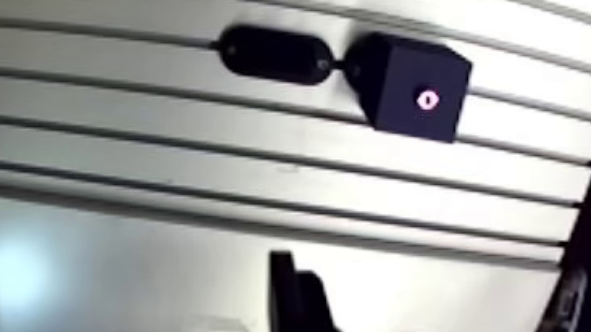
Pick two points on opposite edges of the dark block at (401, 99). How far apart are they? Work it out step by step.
Real span ≈ 8.0 cm
Edge pixels: (395, 133), (412, 41)
Span in pixels = √((412 − 395)² + (133 − 41)²) = 94 px
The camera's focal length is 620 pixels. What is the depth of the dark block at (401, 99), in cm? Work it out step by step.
Depth = focal length × real span / span in pixels = 620 × 8.0 / 94 = 52.8 cm
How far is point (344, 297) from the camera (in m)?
0.65
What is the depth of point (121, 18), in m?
0.55
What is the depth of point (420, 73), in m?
0.49
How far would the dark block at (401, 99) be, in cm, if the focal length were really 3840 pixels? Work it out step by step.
Depth = focal length × real span / span in pixels = 3840 × 8.0 / 94 = 326.8 cm
